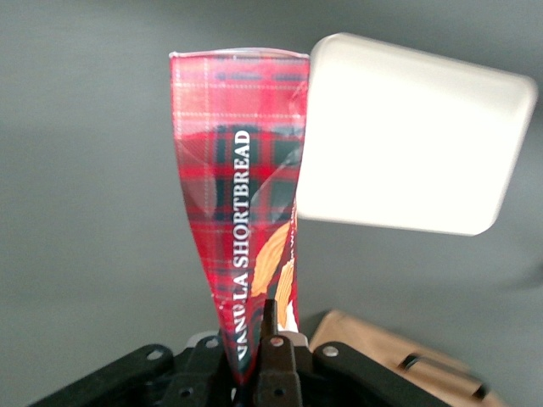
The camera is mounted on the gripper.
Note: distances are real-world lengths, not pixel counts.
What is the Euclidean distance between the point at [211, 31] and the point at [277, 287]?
~39 cm

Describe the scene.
A black gripper holds a red tartan packet of shortbread above a plain grey surface. A white rectangular tray-like object is at the upper right, and a tan object with a black handle is at the lower right.

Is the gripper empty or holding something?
Holding something

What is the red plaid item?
It is a packet of shortbread.

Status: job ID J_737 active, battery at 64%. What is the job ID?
The job ID is J_737.

